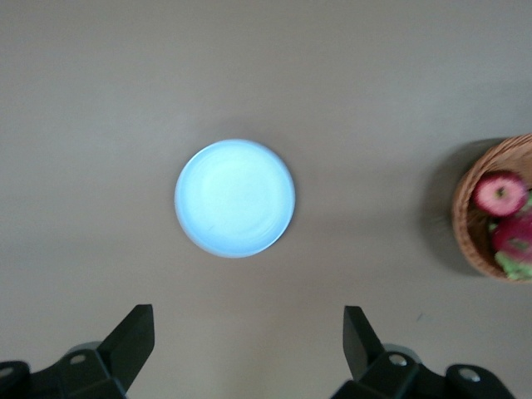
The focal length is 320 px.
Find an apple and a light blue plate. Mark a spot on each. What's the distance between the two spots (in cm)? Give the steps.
Apple: pixel (501, 191), depth: about 48.1 cm
Light blue plate: pixel (235, 194), depth: about 56.3 cm
Difference across the image: about 40.8 cm
Depth difference = 56.3 - 48.1 = 8.2 cm
Distance = sqrt(difference across the image^2 + depth difference^2) = sqrt(40.8^2 + 8.2^2) = 41.6 cm
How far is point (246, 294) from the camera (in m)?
0.602
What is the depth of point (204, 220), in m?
0.569
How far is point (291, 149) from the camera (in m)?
0.556
